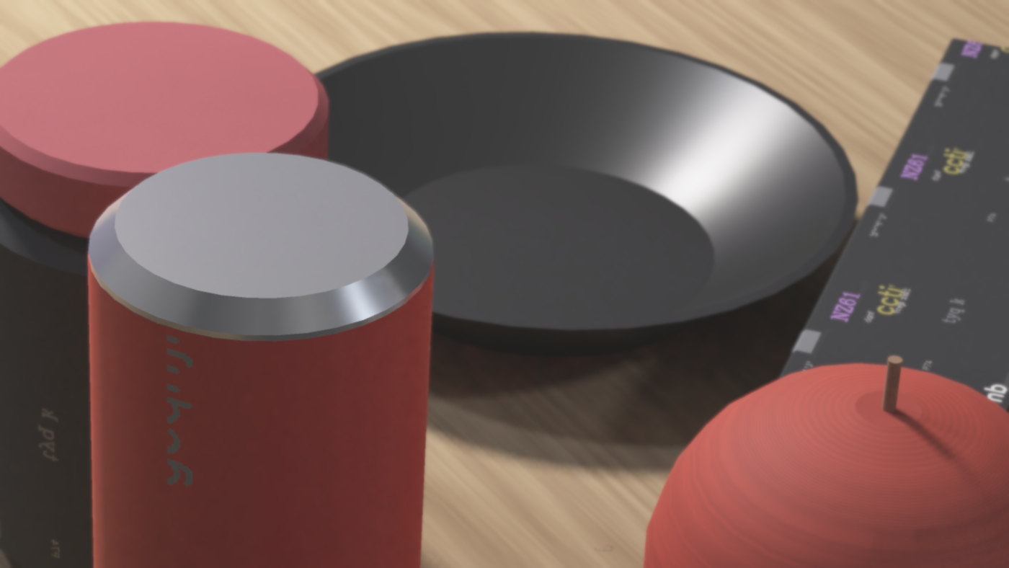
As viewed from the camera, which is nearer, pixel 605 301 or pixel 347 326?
pixel 347 326

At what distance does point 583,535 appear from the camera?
2.199ft

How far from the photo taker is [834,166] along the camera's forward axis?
761mm

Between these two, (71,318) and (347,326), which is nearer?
(347,326)

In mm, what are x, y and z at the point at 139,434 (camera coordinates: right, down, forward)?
(-55, 23, 500)

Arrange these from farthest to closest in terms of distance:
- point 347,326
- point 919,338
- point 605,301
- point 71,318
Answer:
point 605,301, point 919,338, point 71,318, point 347,326

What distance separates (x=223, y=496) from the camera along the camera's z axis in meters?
0.499

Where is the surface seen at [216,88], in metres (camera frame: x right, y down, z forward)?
(-0.054, -0.037, 0.622)

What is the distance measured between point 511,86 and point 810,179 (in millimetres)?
84

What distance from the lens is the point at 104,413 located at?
0.507 m

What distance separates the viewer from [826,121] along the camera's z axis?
83.2 centimetres

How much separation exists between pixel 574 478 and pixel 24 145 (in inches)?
5.93

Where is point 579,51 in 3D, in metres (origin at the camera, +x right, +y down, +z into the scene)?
(0.019, -0.057, 0.809)

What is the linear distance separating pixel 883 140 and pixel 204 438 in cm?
36.4

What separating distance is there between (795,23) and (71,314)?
0.327 m

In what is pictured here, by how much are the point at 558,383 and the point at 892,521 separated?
0.560 ft

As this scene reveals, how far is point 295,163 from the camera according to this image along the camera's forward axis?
521 mm

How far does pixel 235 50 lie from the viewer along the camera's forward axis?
2.085 ft

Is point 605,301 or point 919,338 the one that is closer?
point 919,338

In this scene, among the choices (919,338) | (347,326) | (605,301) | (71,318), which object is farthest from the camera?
(605,301)

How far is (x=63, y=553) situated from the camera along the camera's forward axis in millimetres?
633

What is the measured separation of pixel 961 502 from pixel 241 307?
145 mm

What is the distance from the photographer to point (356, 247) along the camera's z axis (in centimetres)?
49.9
